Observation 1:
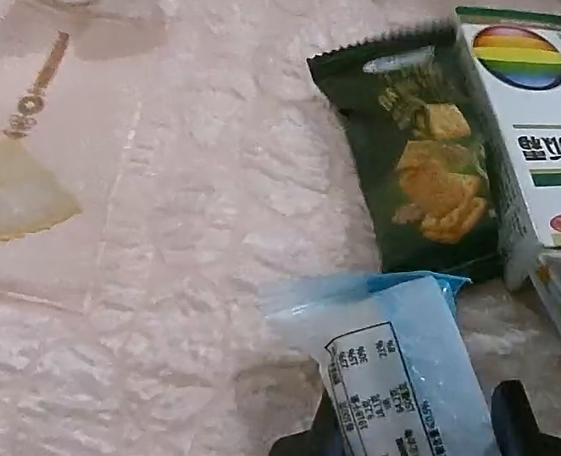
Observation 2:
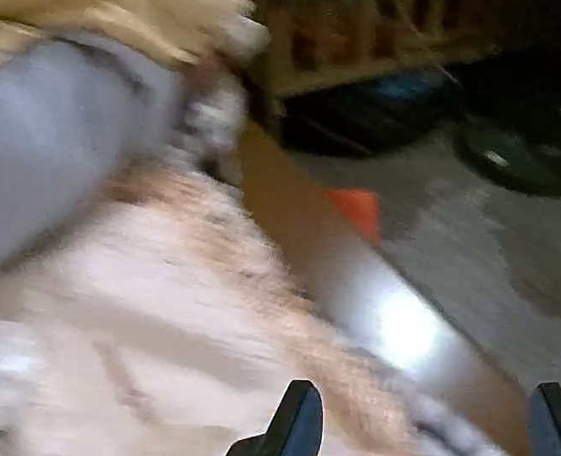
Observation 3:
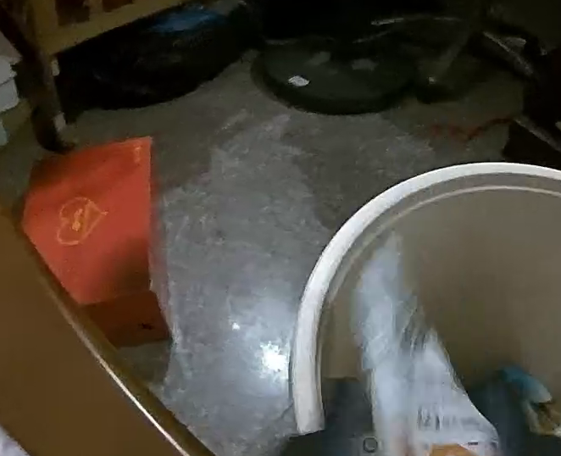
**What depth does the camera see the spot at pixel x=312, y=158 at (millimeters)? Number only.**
965

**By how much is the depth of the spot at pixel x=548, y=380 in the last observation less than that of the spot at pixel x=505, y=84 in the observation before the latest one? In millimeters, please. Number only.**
871

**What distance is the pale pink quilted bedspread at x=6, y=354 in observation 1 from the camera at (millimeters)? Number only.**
136

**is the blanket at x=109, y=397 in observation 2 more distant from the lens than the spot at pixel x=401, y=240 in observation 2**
No.

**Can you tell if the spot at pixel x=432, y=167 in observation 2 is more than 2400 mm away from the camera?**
No.

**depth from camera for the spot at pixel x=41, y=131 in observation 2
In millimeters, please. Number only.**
312

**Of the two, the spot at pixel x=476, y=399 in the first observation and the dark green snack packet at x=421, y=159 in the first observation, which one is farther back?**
dark green snack packet at x=421, y=159 in the first observation

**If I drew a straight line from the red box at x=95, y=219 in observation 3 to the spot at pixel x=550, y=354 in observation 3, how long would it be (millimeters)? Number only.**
607

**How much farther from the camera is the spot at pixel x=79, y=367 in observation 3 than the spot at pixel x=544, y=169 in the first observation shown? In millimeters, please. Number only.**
70

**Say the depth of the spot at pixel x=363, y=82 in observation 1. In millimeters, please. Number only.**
164

